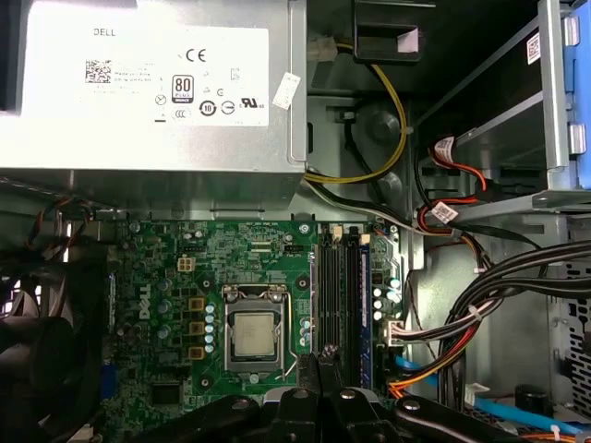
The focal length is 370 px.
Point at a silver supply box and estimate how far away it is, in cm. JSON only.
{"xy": [144, 110], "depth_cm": 14.8}
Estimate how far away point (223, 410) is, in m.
0.10
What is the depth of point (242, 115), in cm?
15.1
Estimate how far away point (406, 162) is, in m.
0.31
